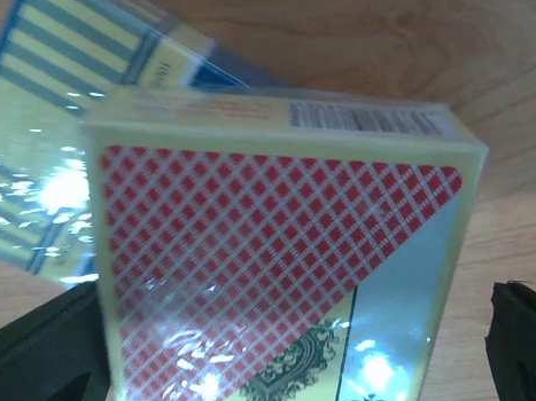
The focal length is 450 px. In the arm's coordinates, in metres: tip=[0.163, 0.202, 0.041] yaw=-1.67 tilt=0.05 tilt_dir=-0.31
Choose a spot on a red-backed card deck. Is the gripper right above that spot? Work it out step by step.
Red-backed card deck: pixel (270, 227)
Where the gripper would land: (302, 306)
Error right in the picture ≈ -0.005 m
Error up in the picture ≈ 0.028 m
Picture right, in the arm's axes = (cos(yaw), sin(yaw)) = (cos(-1.67), sin(-1.67)) = (-0.099, -0.995)
Picture up, in the arm's axes = (-sin(yaw), cos(yaw)) = (0.995, -0.099)
Move = error right * picture right + error up * picture up = -0.005 * (-0.099, -0.995) + 0.028 * (0.995, -0.099) = (0.028, 0.002) m
Goal = tip + move = (0.163, 0.202) + (0.028, 0.002) = (0.191, 0.204) m
Distance to move = sqrt(0.028^2 + 0.002^2) = 0.028 m
Lined up (within 0.02 m)? 0.028 >= 0.02, so no
